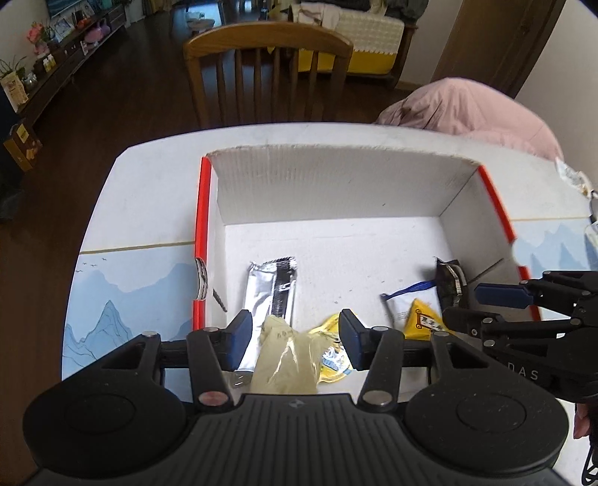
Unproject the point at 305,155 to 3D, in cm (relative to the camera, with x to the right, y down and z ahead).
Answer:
(0.9, -8.0, 23.2)

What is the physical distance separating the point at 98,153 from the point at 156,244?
1.568m

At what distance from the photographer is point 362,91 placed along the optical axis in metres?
1.678

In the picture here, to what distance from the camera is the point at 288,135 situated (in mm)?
381

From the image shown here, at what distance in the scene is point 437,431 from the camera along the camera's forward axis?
4.4cm

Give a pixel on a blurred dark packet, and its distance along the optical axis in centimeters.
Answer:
[450,279], 26.2 centimeters

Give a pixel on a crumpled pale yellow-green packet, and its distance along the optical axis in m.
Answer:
(288, 359), 0.199 m

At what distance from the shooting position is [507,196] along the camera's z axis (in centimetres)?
38.0

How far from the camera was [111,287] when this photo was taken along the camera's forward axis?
0.262 meters

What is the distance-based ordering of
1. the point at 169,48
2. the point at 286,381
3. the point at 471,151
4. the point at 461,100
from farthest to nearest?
the point at 169,48 → the point at 461,100 → the point at 471,151 → the point at 286,381

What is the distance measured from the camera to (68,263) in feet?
3.310

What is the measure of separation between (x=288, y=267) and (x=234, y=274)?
0.057 metres

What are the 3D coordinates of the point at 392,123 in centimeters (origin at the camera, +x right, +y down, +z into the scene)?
(27.5, -35.5, 70.1)

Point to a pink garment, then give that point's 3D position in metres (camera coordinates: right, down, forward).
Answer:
(478, 112), at (0.472, -0.350, 0.541)

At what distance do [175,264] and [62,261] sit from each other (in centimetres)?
123.2

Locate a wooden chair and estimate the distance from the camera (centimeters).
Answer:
[269, 36], 58.1 centimeters

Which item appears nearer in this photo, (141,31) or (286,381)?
(286,381)

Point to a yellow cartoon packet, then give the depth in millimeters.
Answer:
(333, 359), 237 millimeters

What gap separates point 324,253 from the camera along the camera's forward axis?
30.0cm

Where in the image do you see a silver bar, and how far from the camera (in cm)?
(271, 288), 25.8 cm

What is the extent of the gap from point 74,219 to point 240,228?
1.355 m

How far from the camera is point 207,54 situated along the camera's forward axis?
0.574 meters

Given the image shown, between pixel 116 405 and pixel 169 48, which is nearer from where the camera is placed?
pixel 116 405
